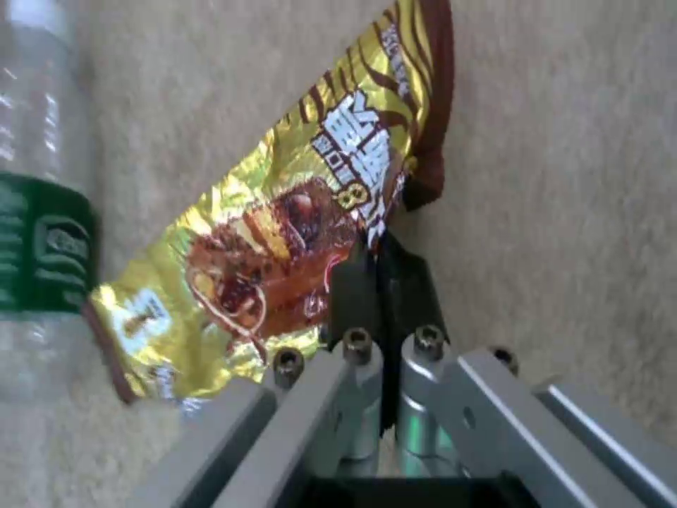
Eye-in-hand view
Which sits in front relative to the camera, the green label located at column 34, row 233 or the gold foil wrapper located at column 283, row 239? gold foil wrapper
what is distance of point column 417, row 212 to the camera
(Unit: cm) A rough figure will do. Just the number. 15
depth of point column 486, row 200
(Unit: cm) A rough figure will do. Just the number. 14
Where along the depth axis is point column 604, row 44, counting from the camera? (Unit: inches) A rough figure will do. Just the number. 5
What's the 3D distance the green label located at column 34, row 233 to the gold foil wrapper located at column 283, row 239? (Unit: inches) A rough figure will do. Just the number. 6
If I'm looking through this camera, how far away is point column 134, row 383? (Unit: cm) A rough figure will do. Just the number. 15
